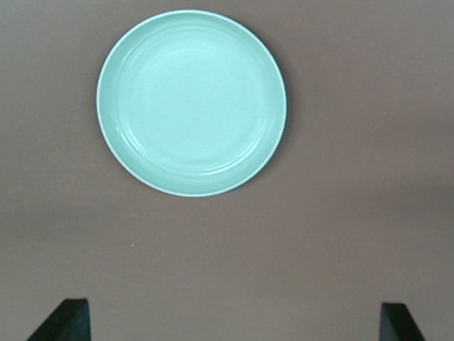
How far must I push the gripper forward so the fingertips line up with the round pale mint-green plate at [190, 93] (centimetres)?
Only counting the approach direction, the round pale mint-green plate at [190, 93] is forward of the fingertip plane by 37.9 centimetres.
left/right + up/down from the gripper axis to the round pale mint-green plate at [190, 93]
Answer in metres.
The alignment correction needed for the round pale mint-green plate at [190, 93] in the gripper's frame is 0.074 metres left and 0.059 metres up.
